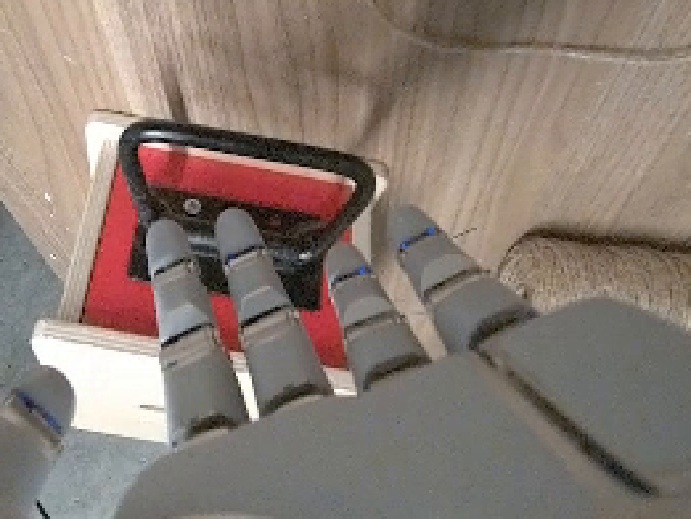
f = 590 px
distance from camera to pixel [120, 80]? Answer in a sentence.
Looking through the camera, pixel [120, 80] is about 25.2 cm away.
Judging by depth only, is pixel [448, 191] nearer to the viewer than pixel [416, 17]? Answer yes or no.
no
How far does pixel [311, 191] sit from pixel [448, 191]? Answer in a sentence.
Pixel [448, 191] and pixel [311, 191] are 8.4 cm apart.
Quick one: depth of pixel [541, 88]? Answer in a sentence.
Along the camera's viewing axis, pixel [541, 88] is 26.2 cm out.
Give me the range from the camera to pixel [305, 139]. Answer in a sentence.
Pixel [305, 139] sits 28.5 cm from the camera.
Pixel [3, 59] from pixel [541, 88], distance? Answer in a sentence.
The actual distance between pixel [3, 59] and pixel [541, 88] is close to 23.1 cm.
